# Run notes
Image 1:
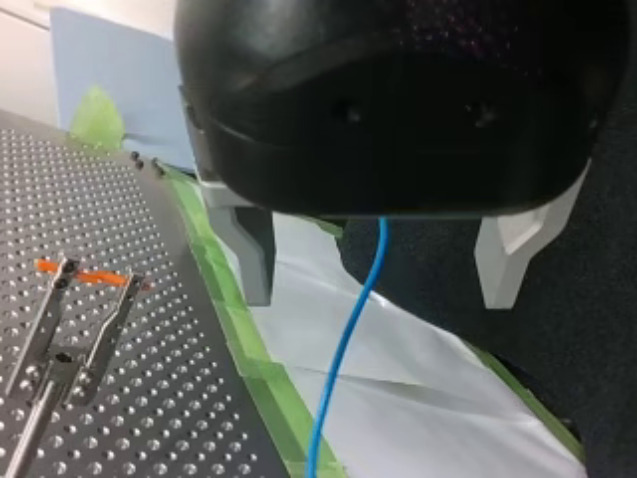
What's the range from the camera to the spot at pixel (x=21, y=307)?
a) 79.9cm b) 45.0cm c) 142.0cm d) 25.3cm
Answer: b
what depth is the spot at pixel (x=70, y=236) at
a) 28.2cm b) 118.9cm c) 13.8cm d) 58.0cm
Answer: d
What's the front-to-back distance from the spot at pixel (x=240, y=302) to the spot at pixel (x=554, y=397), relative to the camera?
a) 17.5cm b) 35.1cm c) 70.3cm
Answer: a
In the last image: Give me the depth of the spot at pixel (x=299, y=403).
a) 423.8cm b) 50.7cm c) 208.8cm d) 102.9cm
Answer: b
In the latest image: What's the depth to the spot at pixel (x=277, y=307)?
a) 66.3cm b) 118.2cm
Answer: a
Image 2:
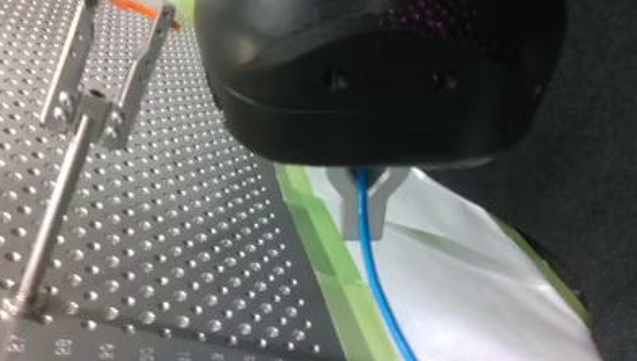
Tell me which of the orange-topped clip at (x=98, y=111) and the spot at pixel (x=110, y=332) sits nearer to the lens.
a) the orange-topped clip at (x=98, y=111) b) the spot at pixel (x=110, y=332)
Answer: a
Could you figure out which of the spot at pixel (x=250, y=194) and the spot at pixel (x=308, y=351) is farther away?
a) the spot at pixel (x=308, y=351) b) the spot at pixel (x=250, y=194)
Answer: b
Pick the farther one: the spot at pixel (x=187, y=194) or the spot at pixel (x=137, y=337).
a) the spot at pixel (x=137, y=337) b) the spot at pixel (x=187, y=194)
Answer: b
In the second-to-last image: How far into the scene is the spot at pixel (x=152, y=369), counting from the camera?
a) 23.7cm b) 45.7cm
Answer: b
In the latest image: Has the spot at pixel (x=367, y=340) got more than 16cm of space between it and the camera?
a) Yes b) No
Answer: a
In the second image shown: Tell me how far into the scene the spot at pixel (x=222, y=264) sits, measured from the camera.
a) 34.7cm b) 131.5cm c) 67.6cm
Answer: a
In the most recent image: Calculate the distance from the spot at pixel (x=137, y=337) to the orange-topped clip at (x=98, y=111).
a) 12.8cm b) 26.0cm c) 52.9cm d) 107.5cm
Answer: a
